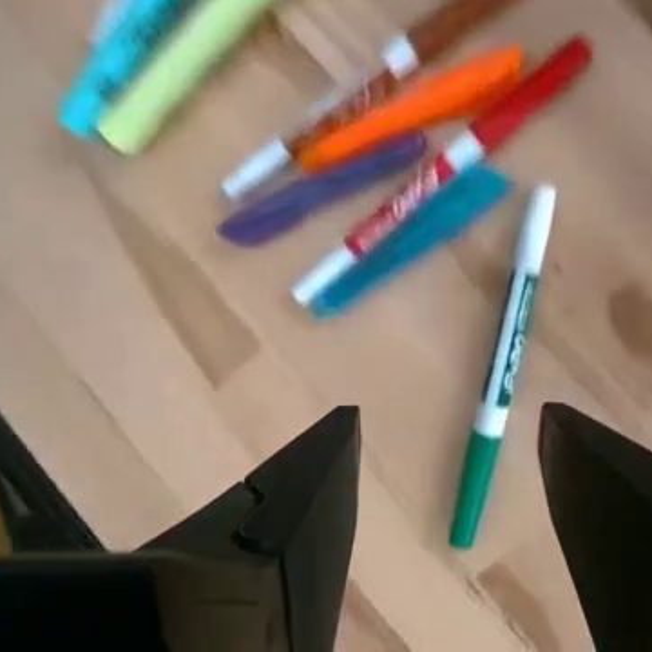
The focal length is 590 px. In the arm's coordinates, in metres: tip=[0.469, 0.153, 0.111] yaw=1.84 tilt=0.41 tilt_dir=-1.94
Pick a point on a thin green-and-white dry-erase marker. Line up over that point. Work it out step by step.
Thin green-and-white dry-erase marker: at (491, 415)
Spot straight below the gripper: (522, 347)
Offset right in the picture ≈ -0.010 m
Offset up in the picture ≈ -0.024 m
Picture right, in the arm's axes = (cos(yaw), sin(yaw)) = (cos(1.84), sin(1.84)) = (-0.266, 0.964)
Picture up, in the arm's axes = (-sin(yaw), cos(yaw)) = (-0.964, -0.266)
Move = offset right · picture right + offset up · picture up = -0.010 · (-0.266, 0.964) + (-0.024) · (-0.964, -0.266) = (0.026, -0.003) m
New position = tip + move = (0.469, 0.153) + (0.026, -0.003) = (0.495, 0.150) m
Length of the move = √(0.026² + (-0.003)²) = 0.026 m
Lined up before the move (within 0.02 m)? 0.026 ≥ 0.02, so no
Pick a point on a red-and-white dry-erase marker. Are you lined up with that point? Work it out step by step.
Red-and-white dry-erase marker: at (495, 125)
Spot straight below the gripper: (522, 347)
Offset right in the picture ≈ -0.011 m
Offset up in the picture ≈ 0.078 m
Picture right, in the arm's axes = (cos(yaw), sin(yaw)) = (cos(1.84), sin(1.84)) = (-0.266, 0.964)
Picture up, in the arm's axes = (-sin(yaw), cos(yaw)) = (-0.964, -0.266)
Move = offset right · picture right + offset up · picture up = -0.011 · (-0.266, 0.964) + 0.078 · (-0.964, -0.266) = (-0.072, -0.031) m
New position = tip + move = (0.469, 0.153) + (-0.072, -0.031) = (0.397, 0.122) m
Length of the move = √((-0.072)² + (-0.031)²) = 0.078 m
Lined up (within 0.02 m)? 0.078 ≥ 0.02, so no
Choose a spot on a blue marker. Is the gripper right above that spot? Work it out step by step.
Blue marker: at (133, 46)
Spot straight below the gripper: (522, 347)
Offset right in the picture ≈ -0.148 m
Offset up in the picture ≈ 0.113 m
Picture right, in the arm's axes = (cos(yaw), sin(yaw)) = (cos(1.84), sin(1.84)) = (-0.266, 0.964)
Picture up, in the arm's axes = (-sin(yaw), cos(yaw)) = (-0.964, -0.266)
Move = offset right · picture right + offset up · picture up = -0.148 · (-0.266, 0.964) + 0.113 · (-0.964, -0.266) = (-0.070, -0.173) m
New position = tip + move = (0.469, 0.153) + (-0.070, -0.173) = (0.399, -0.020) m
Length of the move = √((-0.070)² + (-0.173)²) = 0.187 m
Lined up (within 0.02 m)? 0.187 ≥ 0.02, so no
